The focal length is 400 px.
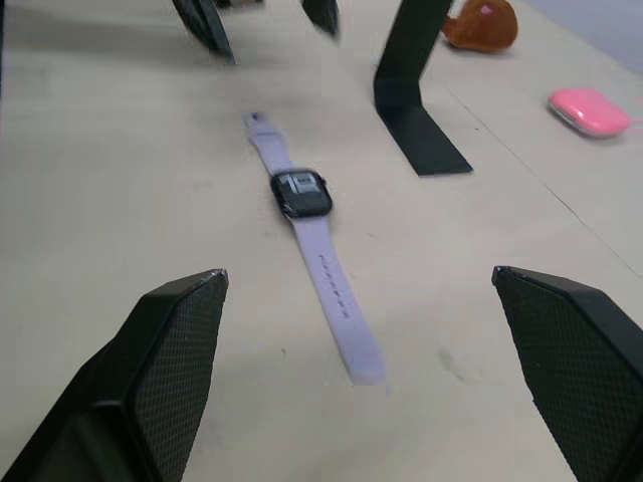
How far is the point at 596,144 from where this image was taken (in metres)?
0.448

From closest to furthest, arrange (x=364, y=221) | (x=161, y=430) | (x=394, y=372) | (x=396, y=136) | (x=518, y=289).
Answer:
1. (x=161, y=430)
2. (x=518, y=289)
3. (x=394, y=372)
4. (x=364, y=221)
5. (x=396, y=136)

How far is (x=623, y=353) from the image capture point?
0.199 ft

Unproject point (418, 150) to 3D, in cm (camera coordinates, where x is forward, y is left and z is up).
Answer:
(36.4, -8.9, 8.1)

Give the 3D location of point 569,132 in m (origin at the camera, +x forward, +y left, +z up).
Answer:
(0.454, -0.288, 0.123)

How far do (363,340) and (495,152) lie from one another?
0.871 ft

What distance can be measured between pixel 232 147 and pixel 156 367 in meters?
0.267

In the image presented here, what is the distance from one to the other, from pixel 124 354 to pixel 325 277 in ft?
0.626

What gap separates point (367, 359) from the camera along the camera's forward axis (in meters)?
0.219

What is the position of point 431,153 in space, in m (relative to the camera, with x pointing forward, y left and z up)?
(0.365, -0.102, 0.078)

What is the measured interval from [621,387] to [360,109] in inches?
14.23

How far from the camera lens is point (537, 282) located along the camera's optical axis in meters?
0.085

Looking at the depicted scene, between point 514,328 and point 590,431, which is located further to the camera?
point 514,328

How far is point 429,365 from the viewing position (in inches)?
8.71

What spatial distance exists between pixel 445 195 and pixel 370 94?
149 mm

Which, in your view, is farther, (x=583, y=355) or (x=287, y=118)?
(x=287, y=118)

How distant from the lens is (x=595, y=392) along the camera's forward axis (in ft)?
0.214

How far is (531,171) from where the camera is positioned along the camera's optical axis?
38.4cm

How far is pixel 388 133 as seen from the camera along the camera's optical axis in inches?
14.72

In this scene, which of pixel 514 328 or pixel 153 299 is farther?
pixel 514 328

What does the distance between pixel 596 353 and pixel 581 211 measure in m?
0.353

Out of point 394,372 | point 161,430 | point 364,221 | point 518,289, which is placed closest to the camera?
point 161,430

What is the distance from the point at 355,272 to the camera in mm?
257
